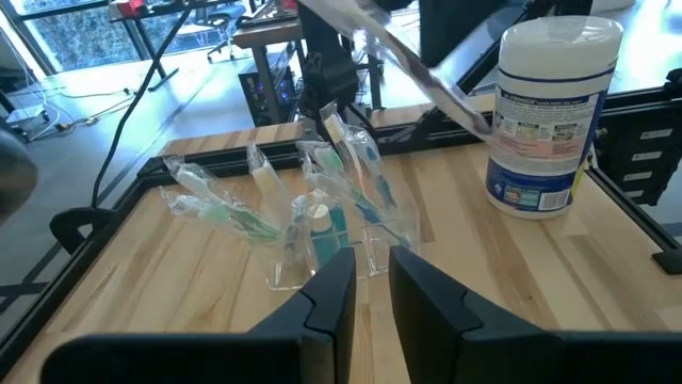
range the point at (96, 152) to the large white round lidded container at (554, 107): 136.2 in.
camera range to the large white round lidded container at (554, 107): 13.3 in.
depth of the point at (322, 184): 11.9 in.
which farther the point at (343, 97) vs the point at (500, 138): The point at (343, 97).
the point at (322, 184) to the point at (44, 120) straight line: 176.7 in.
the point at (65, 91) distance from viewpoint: 157.8 in.
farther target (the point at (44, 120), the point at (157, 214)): The point at (44, 120).
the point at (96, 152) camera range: 114.3 in.
